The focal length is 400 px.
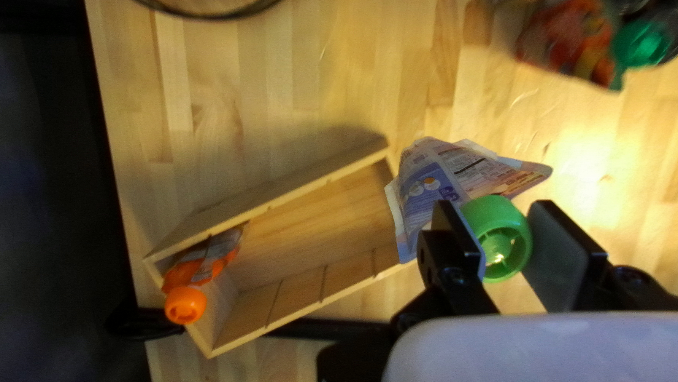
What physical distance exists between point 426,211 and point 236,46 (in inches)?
11.99

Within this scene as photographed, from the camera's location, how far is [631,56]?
262 mm

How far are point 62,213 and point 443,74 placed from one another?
0.561m

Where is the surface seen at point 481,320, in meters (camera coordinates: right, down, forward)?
(0.029, 0.026, 0.081)

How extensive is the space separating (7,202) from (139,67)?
0.263 m

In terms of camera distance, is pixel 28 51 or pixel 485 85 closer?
pixel 485 85

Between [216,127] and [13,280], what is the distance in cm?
34.4

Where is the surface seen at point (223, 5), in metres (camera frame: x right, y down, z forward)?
(-0.110, -0.176, 0.381)

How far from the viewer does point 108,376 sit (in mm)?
668

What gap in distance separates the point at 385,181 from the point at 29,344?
20.41 inches

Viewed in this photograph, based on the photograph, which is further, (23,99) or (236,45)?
(23,99)

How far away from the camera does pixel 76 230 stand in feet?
1.991

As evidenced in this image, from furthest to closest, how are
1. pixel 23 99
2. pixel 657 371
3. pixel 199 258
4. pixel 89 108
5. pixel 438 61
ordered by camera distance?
pixel 89 108, pixel 23 99, pixel 438 61, pixel 199 258, pixel 657 371

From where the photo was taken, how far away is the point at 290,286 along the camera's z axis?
46.7 centimetres

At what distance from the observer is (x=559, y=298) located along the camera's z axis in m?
0.133

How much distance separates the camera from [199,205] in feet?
1.562

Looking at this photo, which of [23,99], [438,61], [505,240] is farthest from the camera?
[23,99]

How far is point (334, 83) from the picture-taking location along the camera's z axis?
0.422 meters

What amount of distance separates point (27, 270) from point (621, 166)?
0.736 metres

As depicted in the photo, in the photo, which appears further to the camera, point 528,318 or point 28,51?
point 28,51

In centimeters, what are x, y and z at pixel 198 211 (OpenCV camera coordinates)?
(-16.5, 2.5, 46.4)

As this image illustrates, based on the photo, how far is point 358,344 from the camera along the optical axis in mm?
102

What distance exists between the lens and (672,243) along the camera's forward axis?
0.458 m
